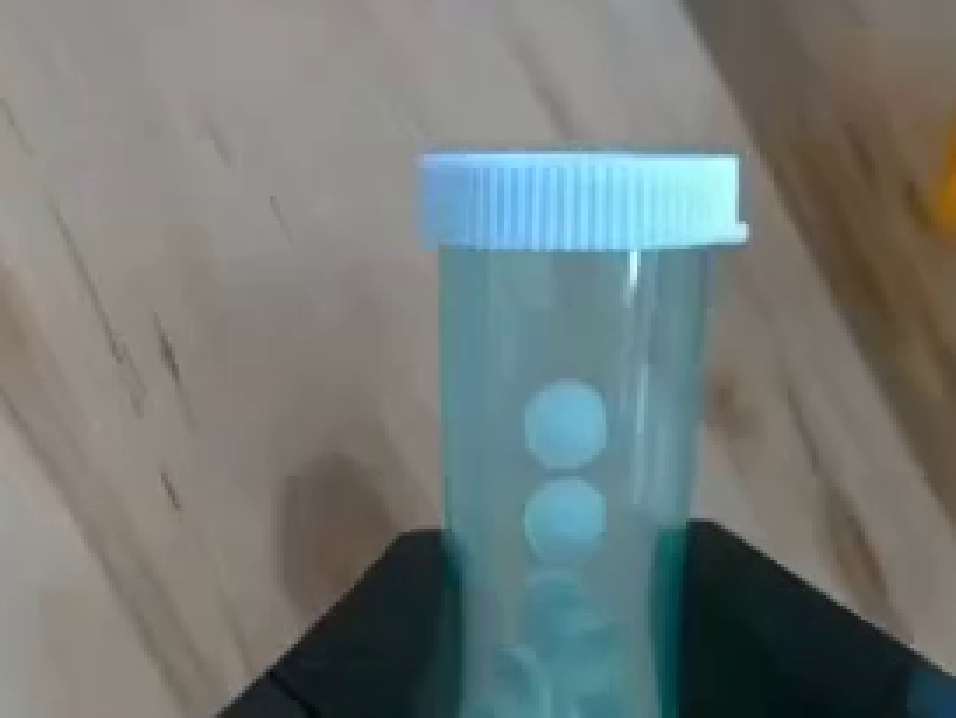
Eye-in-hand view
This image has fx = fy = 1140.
Tell me the actual length of the white cap near 513,201.
[1] 1.3 cm [2] 2.6 cm [3] 5.2 cm
Answer:
2
